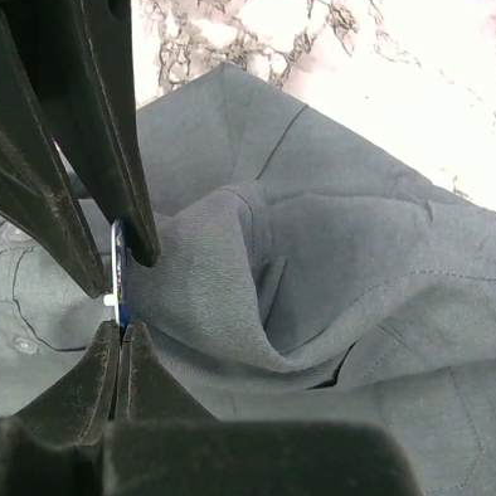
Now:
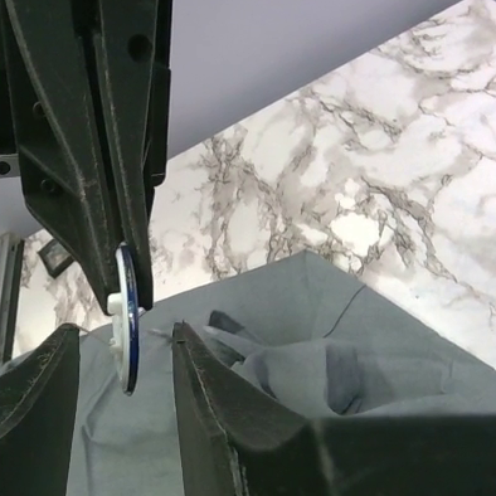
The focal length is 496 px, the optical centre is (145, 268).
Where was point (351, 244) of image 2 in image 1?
[271, 37]
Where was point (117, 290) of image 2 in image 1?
moved
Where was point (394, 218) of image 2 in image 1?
out of view
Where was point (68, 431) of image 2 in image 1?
on the gripper
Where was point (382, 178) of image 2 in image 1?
out of view
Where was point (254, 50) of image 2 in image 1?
out of view
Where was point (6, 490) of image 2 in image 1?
on the gripper
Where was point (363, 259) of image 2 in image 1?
[288, 56]
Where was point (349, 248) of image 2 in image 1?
[267, 43]
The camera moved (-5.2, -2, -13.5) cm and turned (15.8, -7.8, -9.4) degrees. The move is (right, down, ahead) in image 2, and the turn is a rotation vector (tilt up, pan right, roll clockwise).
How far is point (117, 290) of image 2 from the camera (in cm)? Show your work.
Same point in image 1: it moved, so can't triangulate
Estimated depth: about 14.4 cm
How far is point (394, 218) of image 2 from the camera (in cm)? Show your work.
Same point in image 1: out of view, so can't triangulate
Estimated depth: about 47.6 cm
